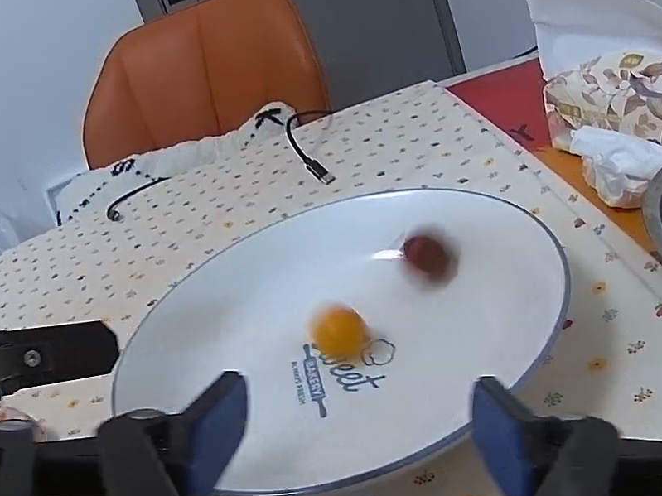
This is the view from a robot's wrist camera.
Seen from the wrist camera, is moving the dark red fruit near (428, 256) toward the tissue pack a move to the right or to the left?
(a) right
(b) left
(a) right
Moving the tissue pack toward the small orange fruit near (336, 327): is that a move to the left or to the right in this view?
(a) right
(b) left
(b) left
relative to the white plate near (514, 256), is the tissue pack down or up in the photo
(a) down
(b) up
(b) up
Quick one: in the image, is the white plate near (514, 256) right of the tissue pack or left of it?
(a) left
(b) right
(a) left
